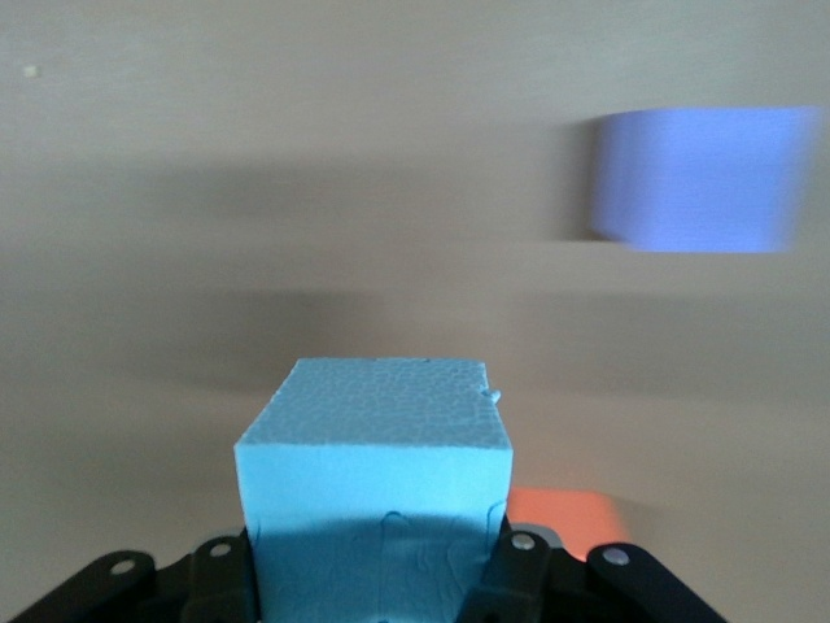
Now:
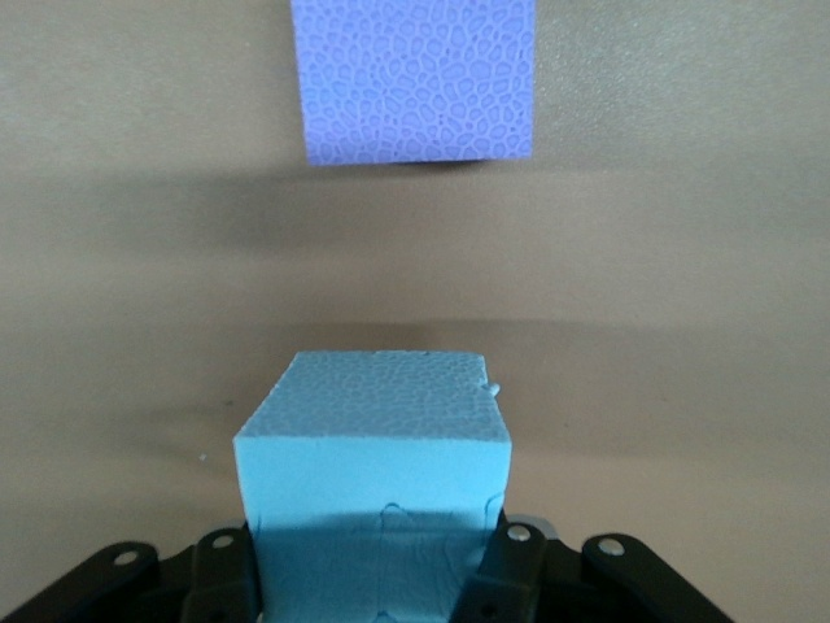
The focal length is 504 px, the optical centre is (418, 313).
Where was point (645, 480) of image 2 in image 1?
[776, 450]
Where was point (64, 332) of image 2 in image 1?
[369, 338]
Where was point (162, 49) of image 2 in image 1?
[492, 147]
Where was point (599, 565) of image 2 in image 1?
on the gripper
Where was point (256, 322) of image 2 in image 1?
[518, 334]
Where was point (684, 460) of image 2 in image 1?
[806, 436]
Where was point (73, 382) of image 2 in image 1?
hidden
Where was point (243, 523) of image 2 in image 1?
on the gripper
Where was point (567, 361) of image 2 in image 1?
[735, 366]
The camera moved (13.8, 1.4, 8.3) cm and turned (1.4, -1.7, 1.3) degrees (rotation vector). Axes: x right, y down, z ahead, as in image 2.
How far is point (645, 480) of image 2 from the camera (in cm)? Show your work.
Match in image 1: (776, 450)
Lens distortion: small
Corrected for the turn = (776, 450) rotated by (-1.4, 1.7, -1.3) degrees = (805, 458)
Disparity in x = 805 − 645 = 160 px
Pixels from centre = 805 − 418 = 387 px
Depth = (focal length × move right − pixels from centre × move ahead) / disparity = (504 × 13.8 − 387 × 8.3) / 160 = (6955.2 − 3212.1) / 160 = 3743.1 / 160 = 23.4 cm
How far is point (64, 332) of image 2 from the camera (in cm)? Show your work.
Match in image 1: (369, 338)
Lens distortion: small
Corrected for the turn = (369, 338) rotated by (-1.4, 1.7, -1.3) degrees = (385, 351)
Disparity in x = 385 − 64 = 321 px
Pixels from centre = 385 − 418 = -33 px
Depth = (focal length × move right − pixels from centre × move ahead) / disparity = (504 × 13.8 − (-33) × 8.3) / 321 = (6955.2 − (-273.9)) / 321 = 7229.1 / 321 = 22.5 cm
